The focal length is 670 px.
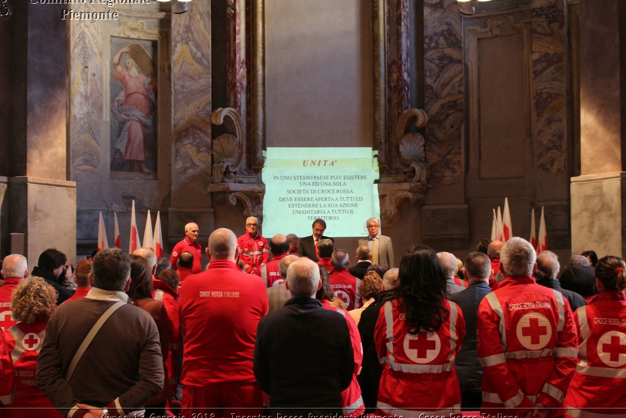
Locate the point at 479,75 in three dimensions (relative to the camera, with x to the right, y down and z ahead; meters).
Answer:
(2.97, -2.38, 11.89)

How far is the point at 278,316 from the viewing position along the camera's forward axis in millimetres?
3453

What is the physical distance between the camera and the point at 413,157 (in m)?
11.5

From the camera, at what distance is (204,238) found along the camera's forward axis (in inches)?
448

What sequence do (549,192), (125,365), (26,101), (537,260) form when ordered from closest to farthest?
(125,365)
(537,260)
(26,101)
(549,192)

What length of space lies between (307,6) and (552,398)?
31.5ft

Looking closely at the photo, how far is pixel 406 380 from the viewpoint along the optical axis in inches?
137

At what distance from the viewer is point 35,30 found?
872 centimetres

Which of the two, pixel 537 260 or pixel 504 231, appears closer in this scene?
pixel 537 260

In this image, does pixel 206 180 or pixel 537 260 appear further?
pixel 206 180

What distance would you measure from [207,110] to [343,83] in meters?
2.46

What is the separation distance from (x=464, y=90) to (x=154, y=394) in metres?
9.65

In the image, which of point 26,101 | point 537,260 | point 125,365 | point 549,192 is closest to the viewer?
point 125,365

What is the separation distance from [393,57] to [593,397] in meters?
8.70

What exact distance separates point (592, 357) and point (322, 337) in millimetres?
1630

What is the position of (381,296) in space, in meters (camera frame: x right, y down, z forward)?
(0.43, 0.55, 4.22)

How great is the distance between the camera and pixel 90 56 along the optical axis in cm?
1099

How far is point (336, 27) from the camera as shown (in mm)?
11898

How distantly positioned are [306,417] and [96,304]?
1.19 metres

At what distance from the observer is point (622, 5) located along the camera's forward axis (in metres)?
8.49

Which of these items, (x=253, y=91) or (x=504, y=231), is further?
(x=253, y=91)

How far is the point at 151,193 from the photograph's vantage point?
38.3 ft

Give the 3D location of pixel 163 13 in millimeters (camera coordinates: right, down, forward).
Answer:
(-2645, -3454, 11729)
